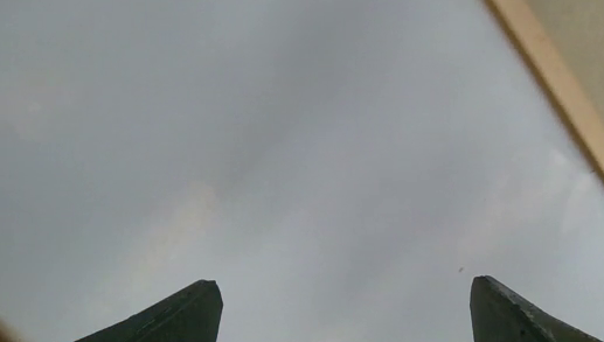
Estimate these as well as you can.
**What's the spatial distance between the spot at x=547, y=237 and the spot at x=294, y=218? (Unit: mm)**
154 millimeters

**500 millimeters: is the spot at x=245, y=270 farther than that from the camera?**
No

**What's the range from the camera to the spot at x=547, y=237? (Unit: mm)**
288 millimeters

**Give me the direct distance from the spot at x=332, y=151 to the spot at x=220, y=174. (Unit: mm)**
62 millimeters

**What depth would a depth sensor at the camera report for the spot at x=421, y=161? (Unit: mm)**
281 millimeters

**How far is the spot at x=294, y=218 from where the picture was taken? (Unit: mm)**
282 millimeters

